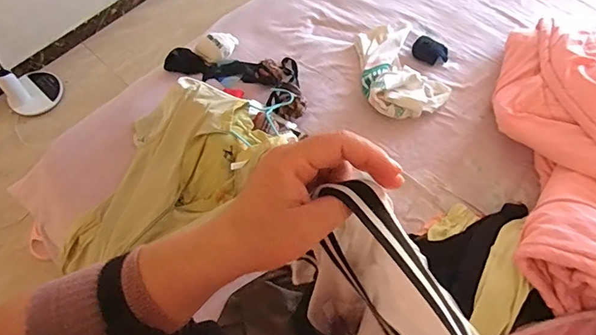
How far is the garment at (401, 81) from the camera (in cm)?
115.3
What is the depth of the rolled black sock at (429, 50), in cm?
121.1
